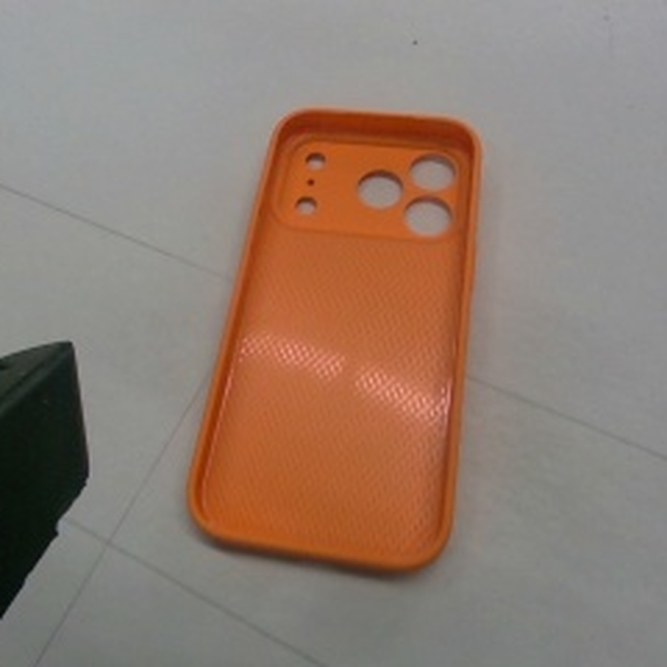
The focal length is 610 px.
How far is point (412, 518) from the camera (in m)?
0.175
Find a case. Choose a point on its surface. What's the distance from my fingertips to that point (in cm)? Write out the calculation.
Where the fingertips would meet: pixel (371, 368), depth ≈ 11.2 cm
Case: pixel (348, 376), depth ≈ 19.4 cm
Forward = object depth - fingertip depth = 19.4 - 11.2 = 8.2 cm
Right of the fingertips ≈ -0.1 cm
Down from the fingertips ≈ 0.8 cm
Straight-line distance = sqrt(forward^2 + right^2 + down^2) = sqrt(8.2^2 + (-0.1)^2 + 0.8^2) = 8.2 cm
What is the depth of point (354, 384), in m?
0.193
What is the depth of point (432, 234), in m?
0.215
